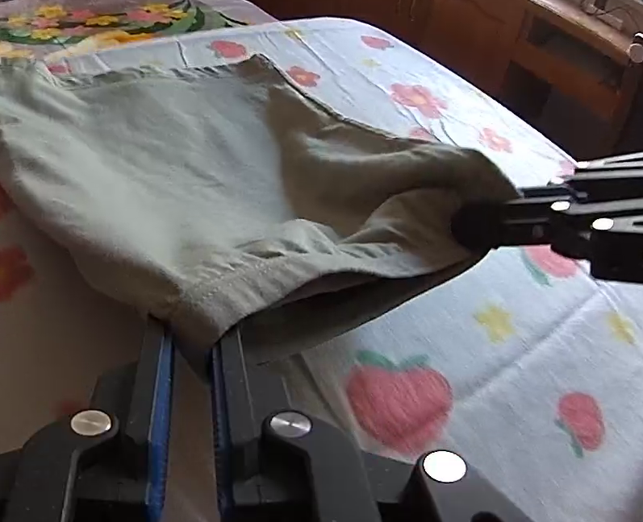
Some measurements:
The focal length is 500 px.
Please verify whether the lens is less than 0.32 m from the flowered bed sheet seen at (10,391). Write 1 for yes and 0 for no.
1
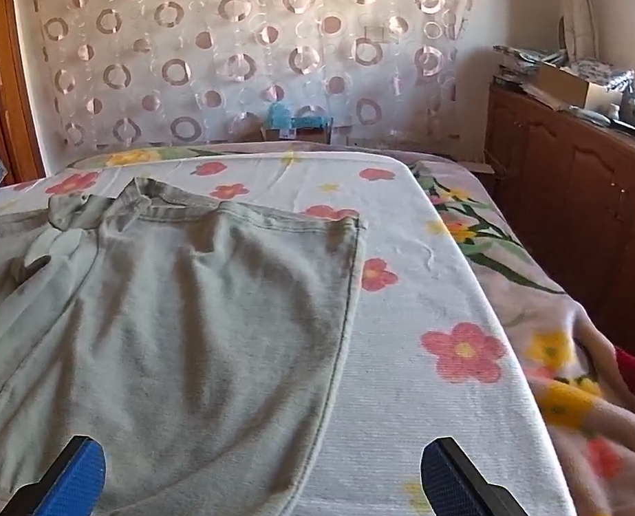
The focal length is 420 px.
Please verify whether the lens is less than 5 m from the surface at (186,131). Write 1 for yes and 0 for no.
1
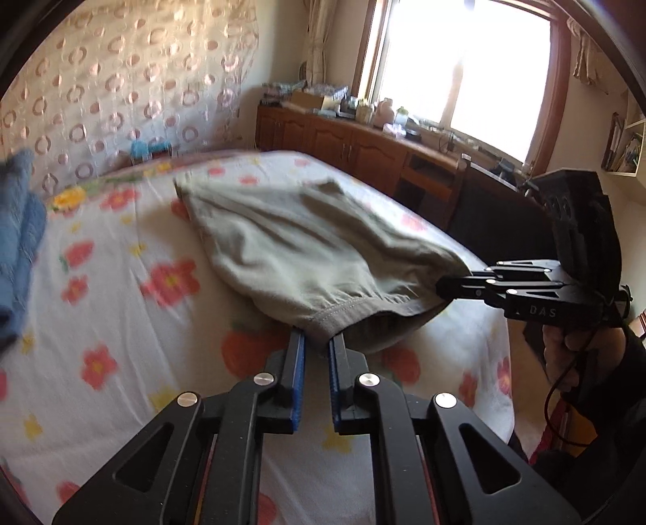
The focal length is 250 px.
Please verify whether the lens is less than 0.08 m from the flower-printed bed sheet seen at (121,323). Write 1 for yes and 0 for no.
0
